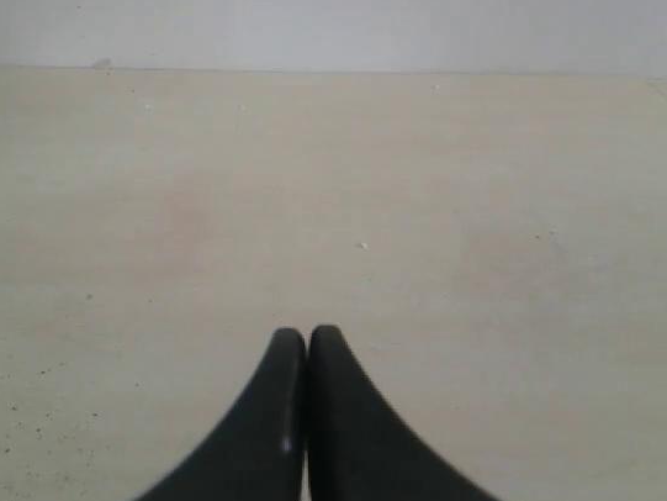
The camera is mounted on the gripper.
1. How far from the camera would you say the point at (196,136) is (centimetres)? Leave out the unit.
52.7
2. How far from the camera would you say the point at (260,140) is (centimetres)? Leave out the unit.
52.7
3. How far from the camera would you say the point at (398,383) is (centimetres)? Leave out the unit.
32.4
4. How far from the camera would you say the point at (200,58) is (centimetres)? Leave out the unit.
64.2
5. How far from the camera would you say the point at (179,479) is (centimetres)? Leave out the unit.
7.0
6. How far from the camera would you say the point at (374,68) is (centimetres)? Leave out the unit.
65.0
